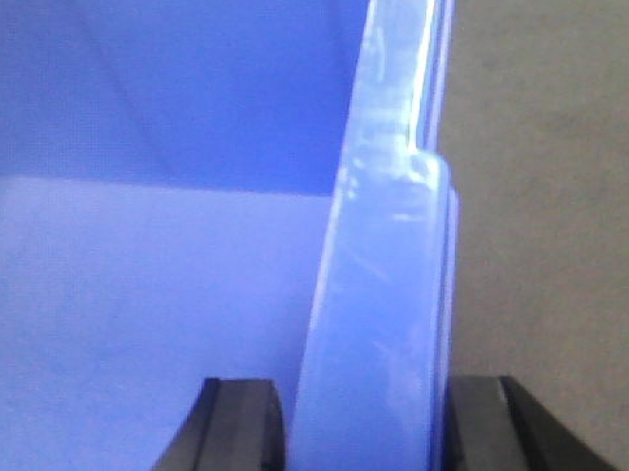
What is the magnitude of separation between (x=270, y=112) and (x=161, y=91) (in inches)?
1.84

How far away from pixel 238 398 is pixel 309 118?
0.663ft

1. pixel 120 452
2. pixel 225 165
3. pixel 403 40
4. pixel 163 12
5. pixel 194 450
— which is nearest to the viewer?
pixel 194 450

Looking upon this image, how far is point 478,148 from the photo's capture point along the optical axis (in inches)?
21.94

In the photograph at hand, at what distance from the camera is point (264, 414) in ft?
0.323

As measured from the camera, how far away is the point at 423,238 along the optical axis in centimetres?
11.5

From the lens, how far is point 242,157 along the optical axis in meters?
0.317

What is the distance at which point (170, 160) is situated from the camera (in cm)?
32.6

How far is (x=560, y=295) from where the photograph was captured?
0.454 m

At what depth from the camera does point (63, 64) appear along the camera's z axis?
279mm

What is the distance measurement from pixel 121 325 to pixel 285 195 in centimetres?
10.4

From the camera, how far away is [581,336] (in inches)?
17.03

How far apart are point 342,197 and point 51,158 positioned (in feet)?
0.886

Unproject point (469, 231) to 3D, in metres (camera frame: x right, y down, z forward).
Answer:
(0.121, -0.003, 0.497)

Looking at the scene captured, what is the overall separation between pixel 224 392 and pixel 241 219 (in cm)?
23.7

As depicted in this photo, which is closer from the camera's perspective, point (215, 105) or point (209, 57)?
point (209, 57)

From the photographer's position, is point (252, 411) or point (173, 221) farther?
point (173, 221)

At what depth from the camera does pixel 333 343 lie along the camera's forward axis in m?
0.109

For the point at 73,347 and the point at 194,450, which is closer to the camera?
the point at 194,450

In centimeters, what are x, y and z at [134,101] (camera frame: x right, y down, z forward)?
(-7.9, -5.9, 29.0)

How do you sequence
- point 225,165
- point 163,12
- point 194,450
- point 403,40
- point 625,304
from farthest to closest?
point 625,304 → point 225,165 → point 163,12 → point 403,40 → point 194,450

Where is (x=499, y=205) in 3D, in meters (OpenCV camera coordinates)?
(0.149, -0.024, 0.512)
